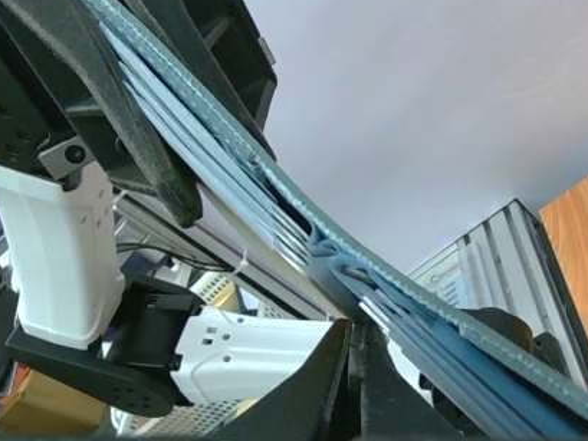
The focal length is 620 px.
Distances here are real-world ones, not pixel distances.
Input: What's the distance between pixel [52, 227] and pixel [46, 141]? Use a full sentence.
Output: Pixel [52, 227] and pixel [46, 141] are 3 in apart.
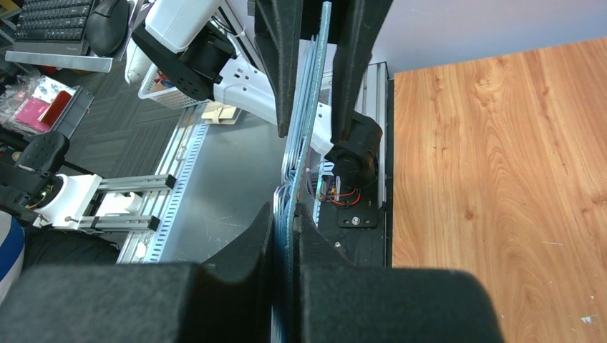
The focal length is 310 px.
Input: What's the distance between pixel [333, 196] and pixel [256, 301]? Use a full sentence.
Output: Pixel [333, 196] and pixel [256, 301] are 20 in apart.
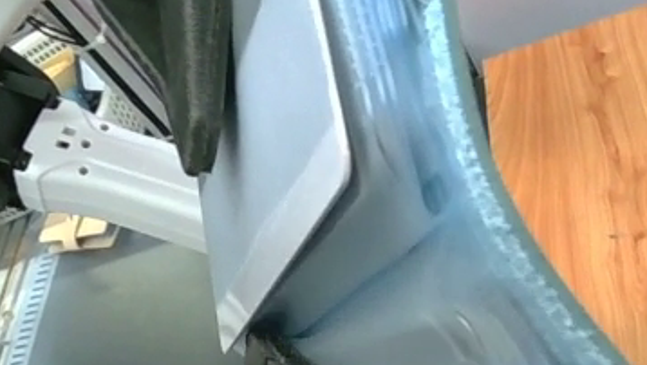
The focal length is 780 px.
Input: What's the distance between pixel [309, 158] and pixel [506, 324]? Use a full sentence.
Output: Pixel [309, 158] and pixel [506, 324] are 1 in apart.
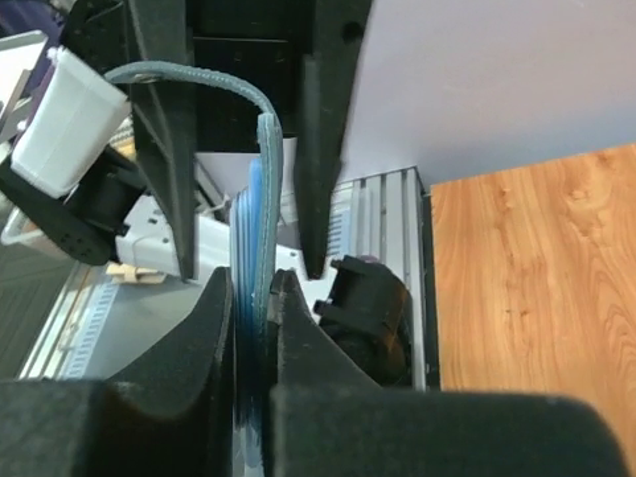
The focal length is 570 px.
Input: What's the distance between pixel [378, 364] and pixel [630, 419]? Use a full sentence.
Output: Pixel [378, 364] and pixel [630, 419] are 8 in apart.
